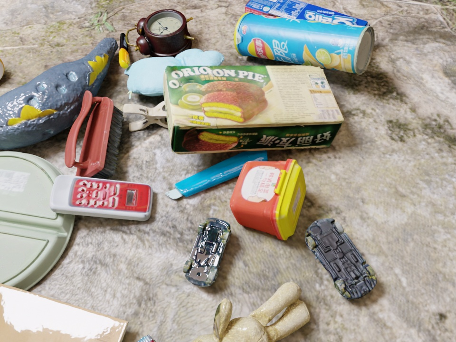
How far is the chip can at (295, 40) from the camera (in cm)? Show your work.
Edges: (233, 34), (372, 50)
Physical size parallel to the image plane ~ 22.0 cm
Apparent size = sqrt((372 - 233)**2 + (50 - 34)**2) = 140 px
Focal length ~ 440 px
Depth = focal length * physical size / apparent size = 440 * 22.0 / 140 = 69.1 cm
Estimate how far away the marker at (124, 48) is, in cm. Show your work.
Edges: (121, 32), (126, 69)
Physical size parallel to the image plane ~ 6.5 cm
Apparent size = sqrt((126 - 121)**2 + (69 - 32)**2) = 37 px
Depth = focal length * physical size / apparent size = 440 * 6.5 / 37 = 77.3 cm
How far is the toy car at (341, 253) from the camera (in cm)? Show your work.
Edges: (315, 221), (366, 294)
Physical size parallel to the image plane ~ 11.0 cm
Apparent size = sqrt((366 - 315)**2 + (294 - 221)**2) = 89 px
Depth = focal length * physical size / apparent size = 440 * 11.0 / 89 = 54.4 cm
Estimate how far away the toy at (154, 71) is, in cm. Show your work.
Edges: (126, 81), (222, 61)
Physical size parallel to the image plane ~ 16.2 cm
Apparent size = sqrt((222 - 126)**2 + (81 - 61)**2) = 98 px
Depth = focal length * physical size / apparent size = 440 * 16.2 / 98 = 72.7 cm
